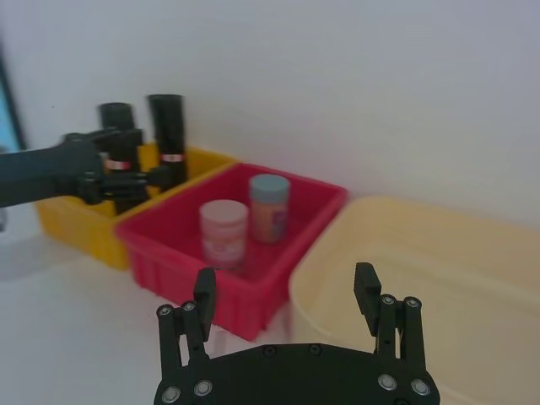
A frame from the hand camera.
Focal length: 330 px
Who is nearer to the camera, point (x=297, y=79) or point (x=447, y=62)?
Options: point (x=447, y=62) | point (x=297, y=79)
point (x=447, y=62)
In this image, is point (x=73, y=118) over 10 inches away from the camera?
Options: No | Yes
Yes
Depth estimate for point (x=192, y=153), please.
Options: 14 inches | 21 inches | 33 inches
21 inches
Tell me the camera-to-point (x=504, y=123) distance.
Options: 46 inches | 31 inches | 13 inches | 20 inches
13 inches
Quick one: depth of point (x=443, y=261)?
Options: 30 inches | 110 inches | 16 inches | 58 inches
16 inches
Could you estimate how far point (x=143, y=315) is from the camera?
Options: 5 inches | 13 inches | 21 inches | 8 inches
13 inches
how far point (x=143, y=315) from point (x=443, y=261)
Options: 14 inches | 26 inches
14 inches
